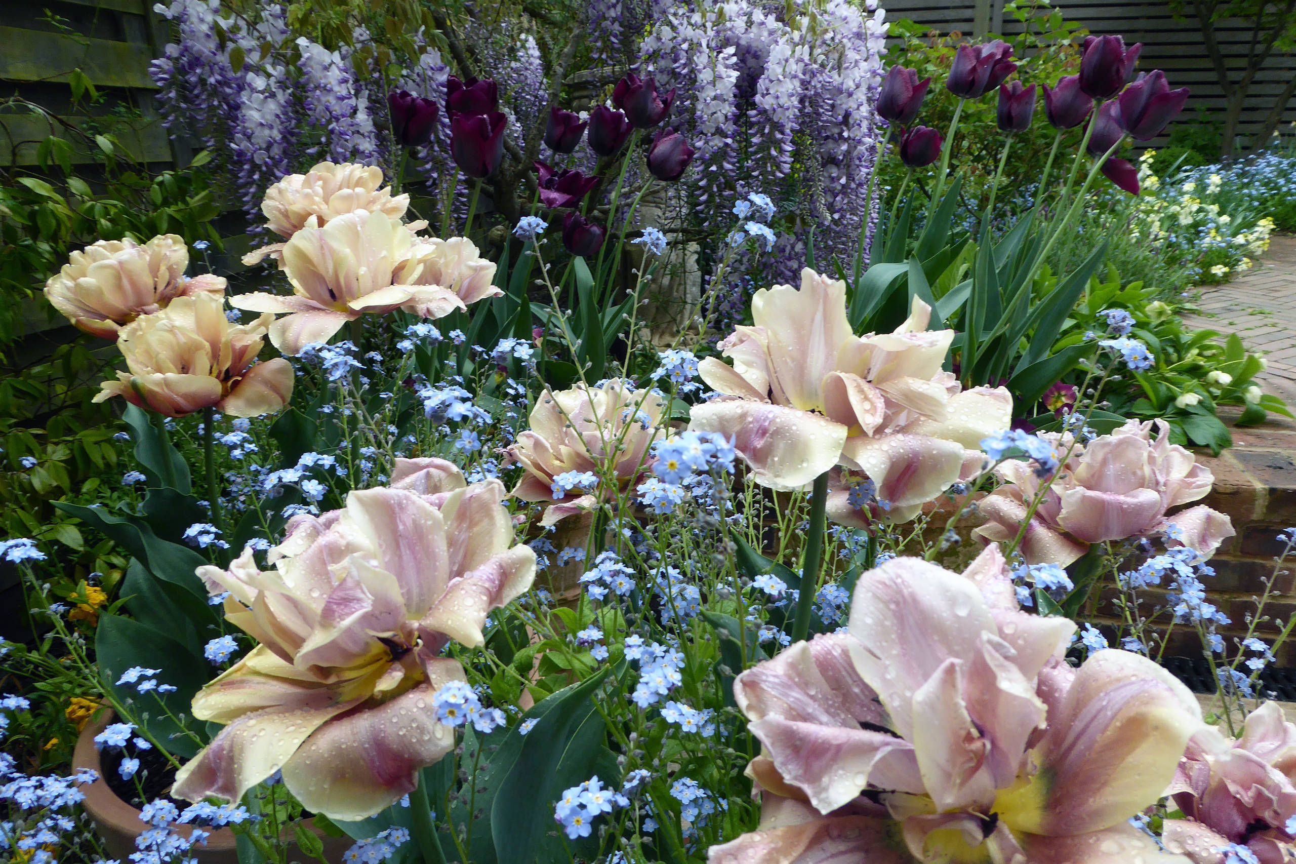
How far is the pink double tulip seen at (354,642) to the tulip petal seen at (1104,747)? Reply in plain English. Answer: From the pink double tulip seen at (354,642) to the tulip petal seen at (1104,747) it is 22 centimeters.
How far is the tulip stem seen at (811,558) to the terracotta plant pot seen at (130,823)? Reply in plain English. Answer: The terracotta plant pot seen at (130,823) lies at a distance from the tulip stem seen at (811,558) of about 42 centimeters.
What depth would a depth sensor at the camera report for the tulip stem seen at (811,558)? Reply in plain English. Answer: The scene depth at the tulip stem seen at (811,558) is 39 centimeters.
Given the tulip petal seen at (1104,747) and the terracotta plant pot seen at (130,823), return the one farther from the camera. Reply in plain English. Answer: Between the tulip petal seen at (1104,747) and the terracotta plant pot seen at (130,823), the object deeper in the scene is the terracotta plant pot.
